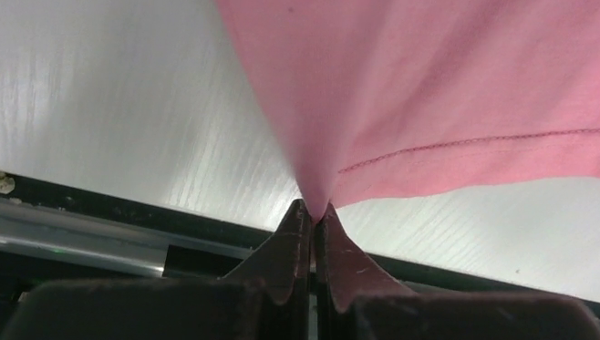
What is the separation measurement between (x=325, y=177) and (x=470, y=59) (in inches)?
2.44

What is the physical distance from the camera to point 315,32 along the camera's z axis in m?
0.11

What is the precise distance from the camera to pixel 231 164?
148mm

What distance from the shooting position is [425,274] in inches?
8.04

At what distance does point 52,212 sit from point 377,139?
136 mm

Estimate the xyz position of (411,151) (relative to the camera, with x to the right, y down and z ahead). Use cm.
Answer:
(4.1, -0.7, 14.3)

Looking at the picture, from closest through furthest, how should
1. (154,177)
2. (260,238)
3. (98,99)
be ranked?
(98,99) → (154,177) → (260,238)

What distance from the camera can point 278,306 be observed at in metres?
0.04

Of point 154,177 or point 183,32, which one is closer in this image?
point 183,32

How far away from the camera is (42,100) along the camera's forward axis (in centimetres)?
12.6

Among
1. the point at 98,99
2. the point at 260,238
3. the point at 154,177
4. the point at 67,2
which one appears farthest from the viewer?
the point at 260,238

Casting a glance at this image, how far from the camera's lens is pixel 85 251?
0.17 m

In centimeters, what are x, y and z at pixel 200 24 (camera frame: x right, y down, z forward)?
(-2.8, -4.1, 11.0)

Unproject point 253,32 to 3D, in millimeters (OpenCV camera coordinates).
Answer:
(-13, -40, 113)

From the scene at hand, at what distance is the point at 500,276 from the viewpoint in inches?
8.24

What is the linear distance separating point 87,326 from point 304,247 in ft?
0.22

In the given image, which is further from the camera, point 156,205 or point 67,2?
point 156,205

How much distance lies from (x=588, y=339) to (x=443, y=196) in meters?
0.14

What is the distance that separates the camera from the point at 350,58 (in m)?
0.12

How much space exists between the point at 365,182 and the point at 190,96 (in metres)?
0.07

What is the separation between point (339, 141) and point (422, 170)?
1.43 inches

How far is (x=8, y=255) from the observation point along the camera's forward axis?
0.18 metres

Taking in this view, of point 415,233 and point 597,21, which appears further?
point 415,233
